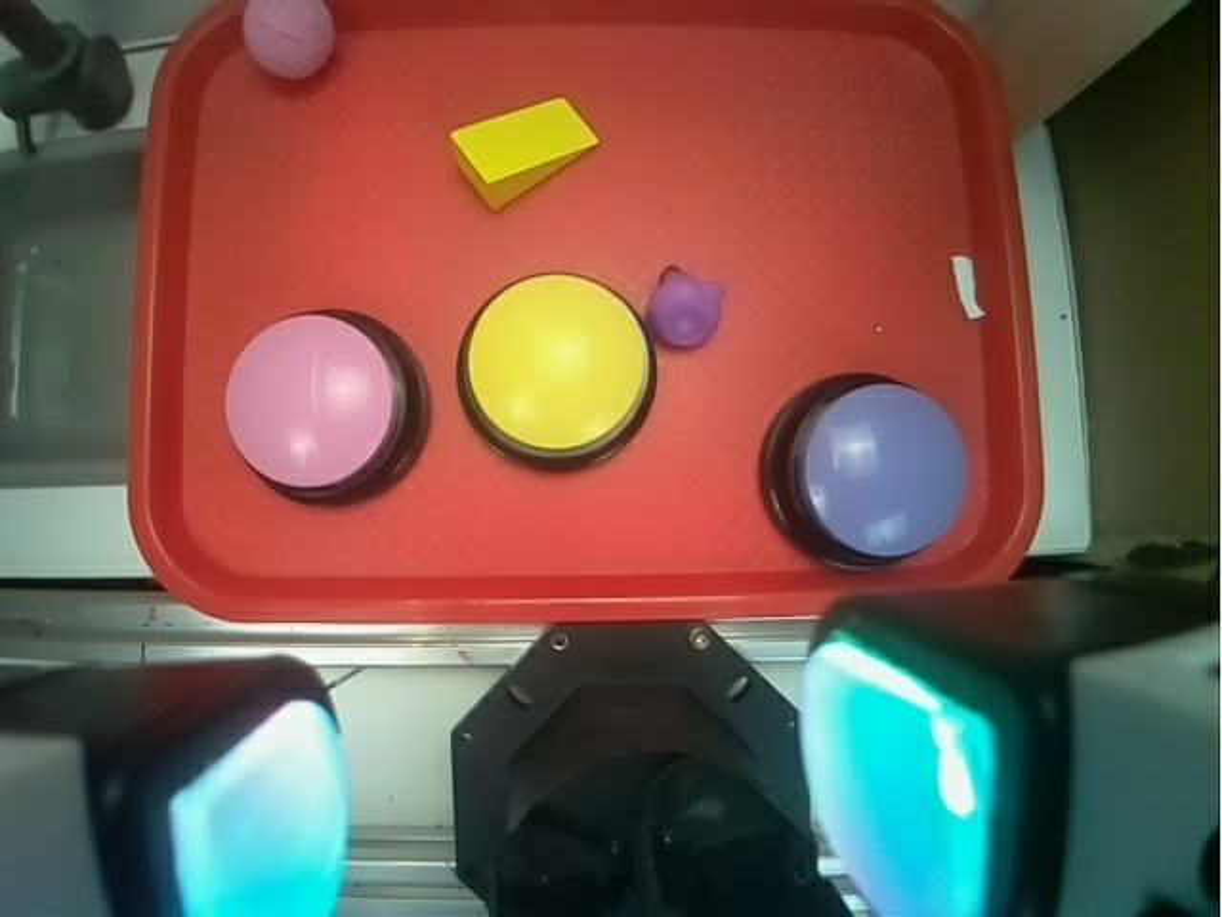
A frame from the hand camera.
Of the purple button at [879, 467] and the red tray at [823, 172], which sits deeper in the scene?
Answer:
the red tray
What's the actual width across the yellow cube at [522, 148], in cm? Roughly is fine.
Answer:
Approximately 3 cm.
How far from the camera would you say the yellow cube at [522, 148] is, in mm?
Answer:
Depth: 275 mm.
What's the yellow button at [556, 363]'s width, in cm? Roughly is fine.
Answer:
8 cm, roughly.
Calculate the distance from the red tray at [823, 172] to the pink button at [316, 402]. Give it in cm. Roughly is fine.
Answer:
My estimate is 25 cm.
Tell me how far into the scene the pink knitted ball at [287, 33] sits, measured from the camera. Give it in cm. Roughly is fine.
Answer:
Approximately 26 cm.
